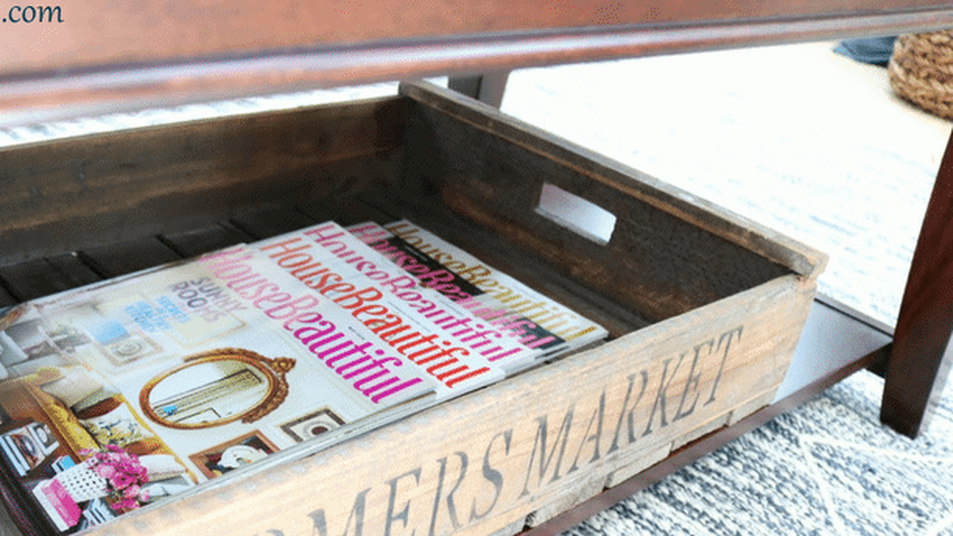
(1) Let me know the depth of the crate side panel at (x=639, y=206).
Solution: 0.981 metres
